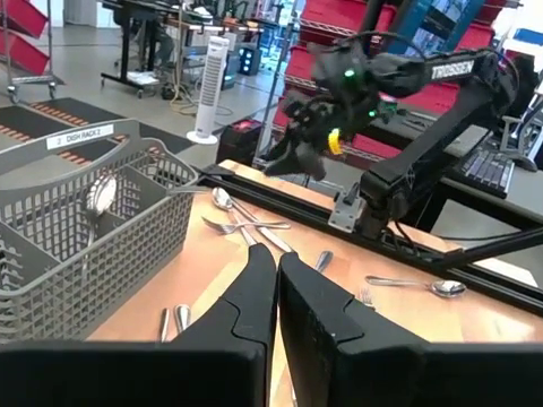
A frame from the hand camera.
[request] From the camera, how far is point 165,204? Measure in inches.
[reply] About 18.4 inches.
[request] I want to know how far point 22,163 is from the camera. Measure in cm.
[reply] About 34.1 centimetres.
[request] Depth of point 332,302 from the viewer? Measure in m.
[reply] About 0.073 metres.
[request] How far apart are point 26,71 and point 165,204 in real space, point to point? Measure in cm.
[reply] About 367.4 centimetres.
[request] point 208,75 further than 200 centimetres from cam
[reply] Yes.
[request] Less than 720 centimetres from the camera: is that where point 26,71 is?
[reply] Yes.
